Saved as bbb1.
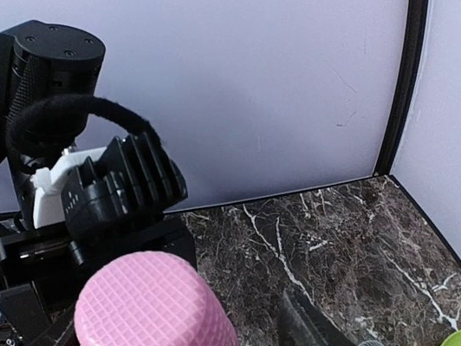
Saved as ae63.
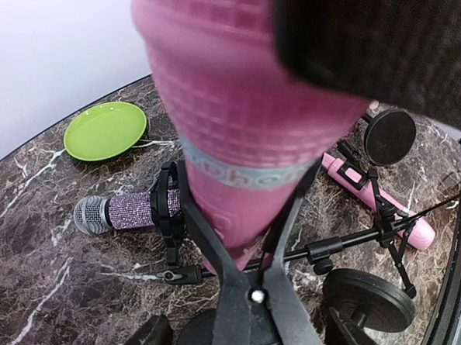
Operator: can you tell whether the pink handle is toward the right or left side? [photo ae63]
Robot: right
